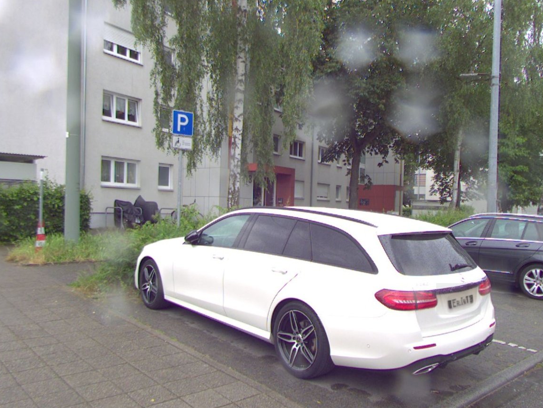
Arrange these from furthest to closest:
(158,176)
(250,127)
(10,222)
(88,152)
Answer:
(158,176), (88,152), (250,127), (10,222)

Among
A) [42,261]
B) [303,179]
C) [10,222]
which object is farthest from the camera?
[303,179]

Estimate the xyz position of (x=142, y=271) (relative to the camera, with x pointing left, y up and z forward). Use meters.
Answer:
(1.85, -0.93, 6.67)

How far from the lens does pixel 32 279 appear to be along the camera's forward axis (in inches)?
304

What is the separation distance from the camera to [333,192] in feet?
120

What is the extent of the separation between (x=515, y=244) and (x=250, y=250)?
6022 mm

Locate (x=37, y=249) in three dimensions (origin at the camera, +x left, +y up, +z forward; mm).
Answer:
(4717, -877, 9401)

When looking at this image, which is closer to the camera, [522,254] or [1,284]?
[1,284]

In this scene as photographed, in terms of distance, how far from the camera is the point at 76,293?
689 cm

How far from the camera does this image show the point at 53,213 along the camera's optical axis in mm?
13158

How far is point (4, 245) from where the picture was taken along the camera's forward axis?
38.9 feet

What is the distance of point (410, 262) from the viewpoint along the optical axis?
12.5 ft

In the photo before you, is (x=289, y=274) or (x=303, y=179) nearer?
(x=289, y=274)

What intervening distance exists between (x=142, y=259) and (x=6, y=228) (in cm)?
771

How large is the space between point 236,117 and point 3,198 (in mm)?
6479

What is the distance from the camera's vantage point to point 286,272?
441cm

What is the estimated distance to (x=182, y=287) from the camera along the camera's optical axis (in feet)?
19.1

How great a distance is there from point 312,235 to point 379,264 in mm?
830

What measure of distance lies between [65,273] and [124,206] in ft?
36.5

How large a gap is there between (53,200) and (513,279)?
11.6 m

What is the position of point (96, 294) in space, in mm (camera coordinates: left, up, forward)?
(2537, -1261, 6726)

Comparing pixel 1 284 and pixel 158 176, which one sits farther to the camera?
pixel 158 176

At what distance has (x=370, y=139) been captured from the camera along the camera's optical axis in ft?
81.2
